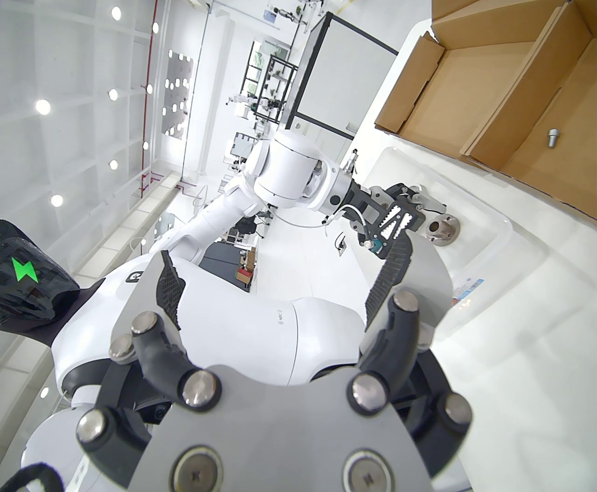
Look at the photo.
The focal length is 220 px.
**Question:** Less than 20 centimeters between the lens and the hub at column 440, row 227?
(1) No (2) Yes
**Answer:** 1

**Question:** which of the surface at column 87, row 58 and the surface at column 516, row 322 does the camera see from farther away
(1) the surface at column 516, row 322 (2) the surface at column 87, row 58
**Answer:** 2

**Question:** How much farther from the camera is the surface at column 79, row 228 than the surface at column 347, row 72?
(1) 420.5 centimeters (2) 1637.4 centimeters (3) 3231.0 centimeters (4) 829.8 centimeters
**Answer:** 1

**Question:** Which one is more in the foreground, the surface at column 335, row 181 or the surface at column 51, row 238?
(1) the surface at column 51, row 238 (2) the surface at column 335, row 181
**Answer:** 2

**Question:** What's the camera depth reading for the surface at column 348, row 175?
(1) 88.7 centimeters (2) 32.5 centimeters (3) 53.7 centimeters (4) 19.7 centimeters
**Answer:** 2

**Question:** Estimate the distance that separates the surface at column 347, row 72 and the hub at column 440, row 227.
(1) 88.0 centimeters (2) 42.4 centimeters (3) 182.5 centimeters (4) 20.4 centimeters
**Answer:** 1

